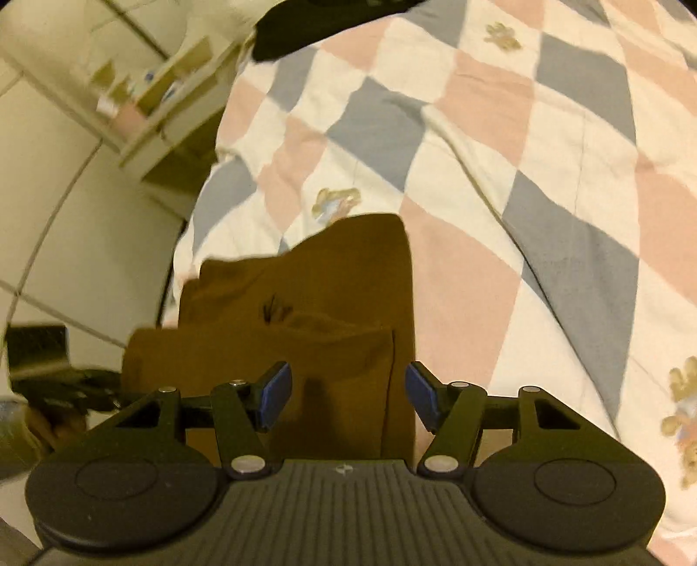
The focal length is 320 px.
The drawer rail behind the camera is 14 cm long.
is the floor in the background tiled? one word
Yes

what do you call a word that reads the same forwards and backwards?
A palindrome

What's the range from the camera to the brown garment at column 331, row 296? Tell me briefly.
Its depth is about 24.5 centimeters.

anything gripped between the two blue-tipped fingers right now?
No, the blue-tipped fingers are open and don't appear to be gripping anything.

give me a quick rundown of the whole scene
A brown cloth lies on a surface covered with a white, pink and grey diamond-patterned fabric, with an open black gripper in the foreground. Another dark gripper-like device is at the left by the cloth's edge, and a black item lies at the top. A tiled floor and a blurry light-coloured shelf or cart are in the background.

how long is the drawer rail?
The drawer rail is 14 cm long.

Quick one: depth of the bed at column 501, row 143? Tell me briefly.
Maybe 26.3 centimeters.

